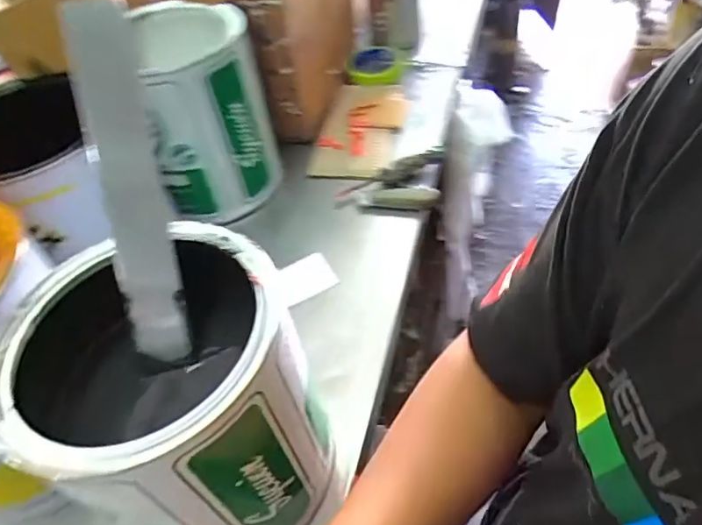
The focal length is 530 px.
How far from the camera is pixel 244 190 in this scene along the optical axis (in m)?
0.632

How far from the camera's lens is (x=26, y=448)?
0.279 m

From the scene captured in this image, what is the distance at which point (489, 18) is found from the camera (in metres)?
1.392

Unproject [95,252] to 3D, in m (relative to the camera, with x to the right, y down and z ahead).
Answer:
(-0.168, -0.007, 0.363)

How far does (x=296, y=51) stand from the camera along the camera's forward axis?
63.5cm

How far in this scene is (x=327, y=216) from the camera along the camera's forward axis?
2.136 ft

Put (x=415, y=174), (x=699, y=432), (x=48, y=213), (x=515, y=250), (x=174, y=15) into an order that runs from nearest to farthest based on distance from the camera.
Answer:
1. (x=699, y=432)
2. (x=48, y=213)
3. (x=174, y=15)
4. (x=415, y=174)
5. (x=515, y=250)

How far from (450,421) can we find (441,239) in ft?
2.183

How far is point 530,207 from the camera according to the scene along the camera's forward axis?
1.934 meters

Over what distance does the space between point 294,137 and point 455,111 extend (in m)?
0.289

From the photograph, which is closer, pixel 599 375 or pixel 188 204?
pixel 599 375

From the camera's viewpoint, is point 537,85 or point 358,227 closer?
point 358,227

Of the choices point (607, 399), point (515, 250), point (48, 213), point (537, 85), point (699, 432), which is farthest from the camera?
point (537, 85)

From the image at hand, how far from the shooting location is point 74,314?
1.345ft

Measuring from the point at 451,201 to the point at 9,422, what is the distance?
0.769m

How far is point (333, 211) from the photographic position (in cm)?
64.8

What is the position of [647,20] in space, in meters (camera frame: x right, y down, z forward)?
(1.141, -0.934, 1.914)

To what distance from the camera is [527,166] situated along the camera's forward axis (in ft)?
6.837

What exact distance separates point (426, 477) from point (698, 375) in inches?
7.87

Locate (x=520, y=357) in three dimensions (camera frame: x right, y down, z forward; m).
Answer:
(0.122, 0.067, 0.376)

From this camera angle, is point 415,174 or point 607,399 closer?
point 607,399

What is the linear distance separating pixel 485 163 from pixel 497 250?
0.914 m

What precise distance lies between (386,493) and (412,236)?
1.203 feet
